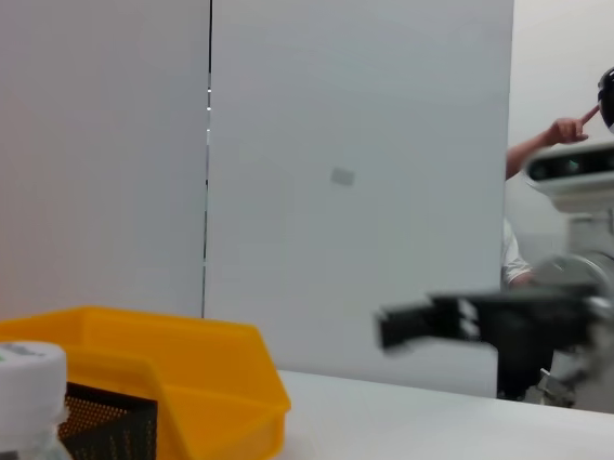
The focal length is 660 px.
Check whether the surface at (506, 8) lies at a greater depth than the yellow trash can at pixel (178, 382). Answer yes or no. Yes
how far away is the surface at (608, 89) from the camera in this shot 189.6 centimetres
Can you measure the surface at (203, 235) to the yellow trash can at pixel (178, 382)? 37.6 centimetres
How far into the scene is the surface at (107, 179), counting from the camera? 71.8 centimetres
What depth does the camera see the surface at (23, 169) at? 60.9 centimetres
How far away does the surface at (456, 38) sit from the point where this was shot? 80.0 centimetres
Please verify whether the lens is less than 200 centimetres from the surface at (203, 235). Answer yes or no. Yes
